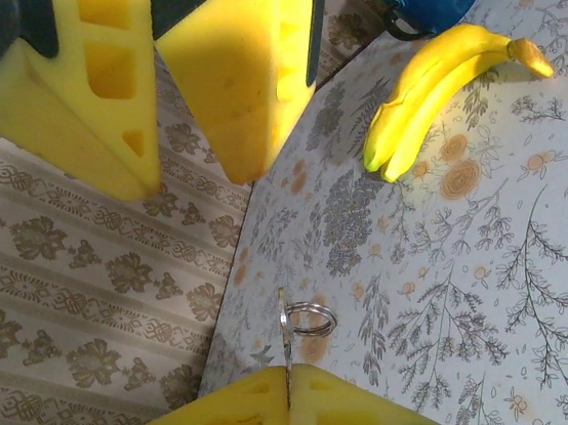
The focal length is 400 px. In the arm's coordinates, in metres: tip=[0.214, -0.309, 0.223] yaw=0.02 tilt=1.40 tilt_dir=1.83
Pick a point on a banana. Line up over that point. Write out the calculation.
Banana: at (468, 50)
Where the gripper would land: right of the picture
Error right in the picture: about 0.073 m (measured in the arm's xy plane; from this camera angle, the point appears left of the landing spot)
Error up in the picture: about 0.328 m
Picture right, in the arm's axes = (cos(yaw), sin(yaw)) = (cos(0.02), sin(0.02)) = (1.000, 0.020)
Picture up, in the arm's axes = (-sin(yaw), cos(yaw)) = (-0.020, 1.000)
Move = error right * picture right + error up * picture up = 0.073 * (1.000, 0.020) + 0.328 * (-0.020, 1.000) = (0.066, 0.329) m
Goal = tip + move = (0.214, -0.309) + (0.066, 0.329) = (0.280, 0.020) m
Length of the move = sqrt(0.066^2 + 0.329^2) = 0.336 m
Lined up before the move (within 0.02 m)? 0.336 >= 0.02, so no
